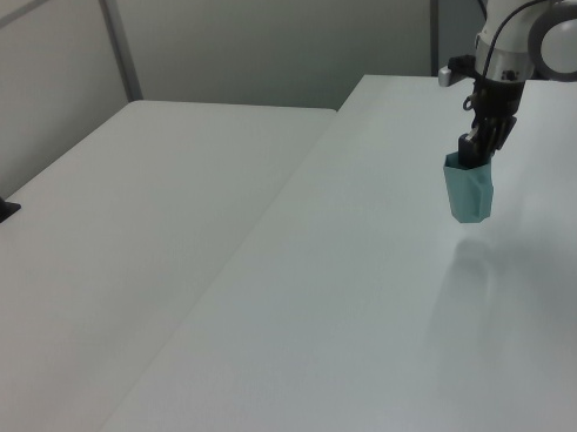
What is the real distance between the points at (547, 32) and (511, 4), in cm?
9.9
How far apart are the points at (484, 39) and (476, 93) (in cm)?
8.7
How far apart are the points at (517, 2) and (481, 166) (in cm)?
28.2
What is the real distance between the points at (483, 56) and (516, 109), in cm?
10.4
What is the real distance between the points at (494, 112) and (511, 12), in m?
0.156
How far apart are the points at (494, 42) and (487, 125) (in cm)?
13.4
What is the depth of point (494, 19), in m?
1.016
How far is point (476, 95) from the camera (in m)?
1.105
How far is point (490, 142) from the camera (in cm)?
114.7
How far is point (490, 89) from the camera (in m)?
1.079
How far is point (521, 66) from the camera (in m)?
1.042
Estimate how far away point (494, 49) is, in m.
1.038
